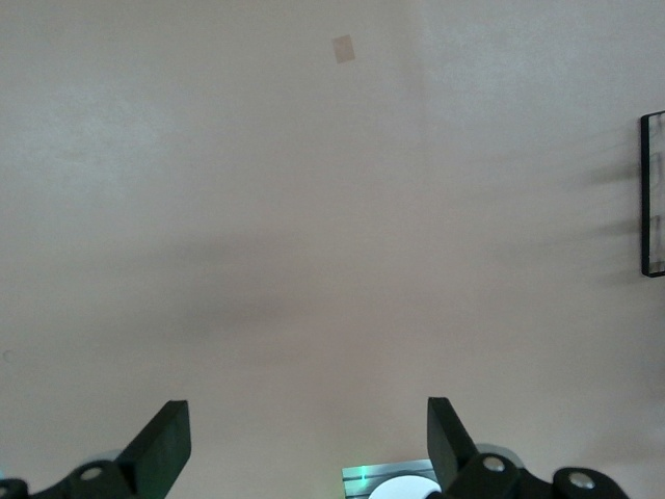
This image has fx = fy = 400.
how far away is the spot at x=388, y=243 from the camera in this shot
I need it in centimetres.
The camera is 57.1 centimetres from the spot at x=388, y=243.
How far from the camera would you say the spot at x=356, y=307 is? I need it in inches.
I'd say 23.5 inches.
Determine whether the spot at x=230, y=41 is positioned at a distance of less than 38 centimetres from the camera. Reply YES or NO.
NO
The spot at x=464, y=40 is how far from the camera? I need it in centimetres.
50.3 centimetres from the camera.
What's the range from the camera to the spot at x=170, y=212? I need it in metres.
I'd say 0.565 metres.
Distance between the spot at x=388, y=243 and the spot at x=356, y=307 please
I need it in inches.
Just about 4.2 inches.
